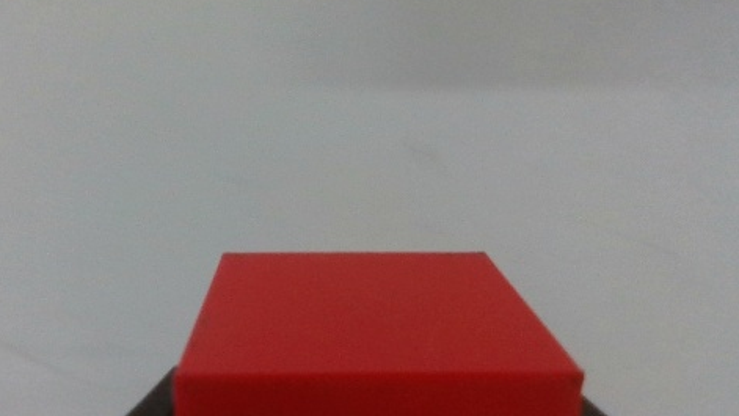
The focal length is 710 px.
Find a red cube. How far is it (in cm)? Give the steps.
Pixel: (374, 375)
Edges: (174, 384), (581, 384)
Size in the image = 581 - 174 = 407 px
True size ≈ 6.0 cm
Depth = focal length × true size / size in the image = 710 × 6.0 / 407 = 10.5 cm
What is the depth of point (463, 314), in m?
0.12
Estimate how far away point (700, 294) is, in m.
0.23
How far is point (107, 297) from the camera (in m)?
0.23
